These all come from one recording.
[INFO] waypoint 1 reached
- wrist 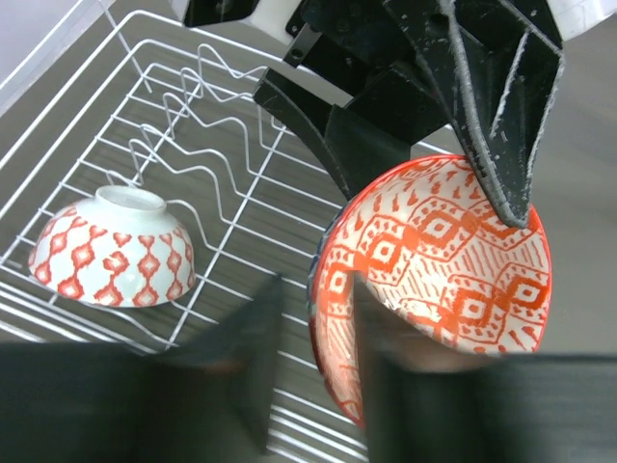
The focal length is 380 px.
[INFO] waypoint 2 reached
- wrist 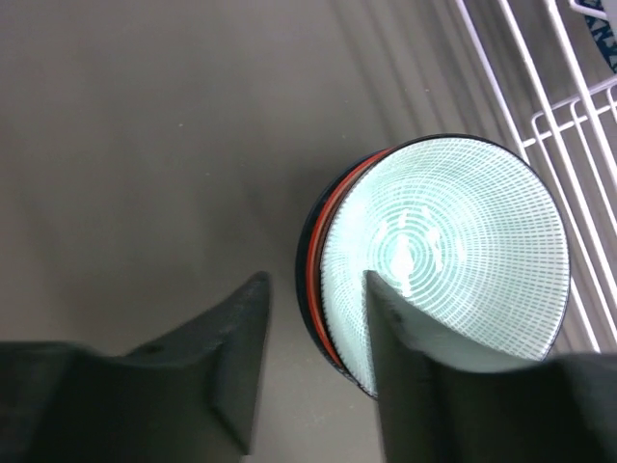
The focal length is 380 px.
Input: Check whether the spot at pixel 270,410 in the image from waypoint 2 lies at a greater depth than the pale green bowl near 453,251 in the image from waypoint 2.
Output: yes
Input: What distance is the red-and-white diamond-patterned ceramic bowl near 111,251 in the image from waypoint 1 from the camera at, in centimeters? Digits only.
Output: 24.6
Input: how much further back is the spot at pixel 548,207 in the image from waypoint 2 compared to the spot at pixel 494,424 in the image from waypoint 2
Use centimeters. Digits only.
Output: 10.9
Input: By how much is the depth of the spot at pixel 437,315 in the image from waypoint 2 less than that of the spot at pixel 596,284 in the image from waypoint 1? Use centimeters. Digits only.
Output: 21.0
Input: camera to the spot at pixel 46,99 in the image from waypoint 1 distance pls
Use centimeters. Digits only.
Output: 41.4
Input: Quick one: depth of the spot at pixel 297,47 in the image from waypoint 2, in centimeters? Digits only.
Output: 22.4
